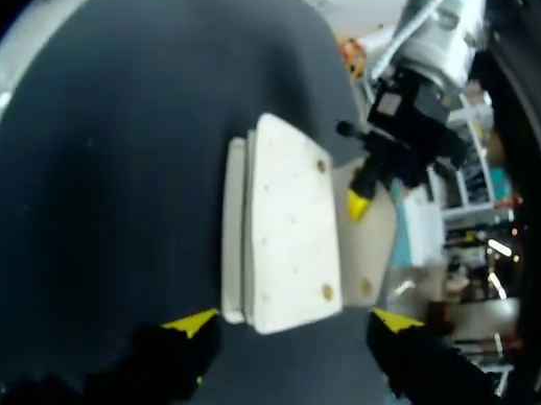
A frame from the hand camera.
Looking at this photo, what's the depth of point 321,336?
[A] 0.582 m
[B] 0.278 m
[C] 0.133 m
[B]
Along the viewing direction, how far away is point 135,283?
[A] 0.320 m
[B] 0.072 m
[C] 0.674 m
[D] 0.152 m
[D]
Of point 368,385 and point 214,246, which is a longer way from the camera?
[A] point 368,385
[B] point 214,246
[A]
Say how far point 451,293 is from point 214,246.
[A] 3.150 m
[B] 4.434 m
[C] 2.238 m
[B]
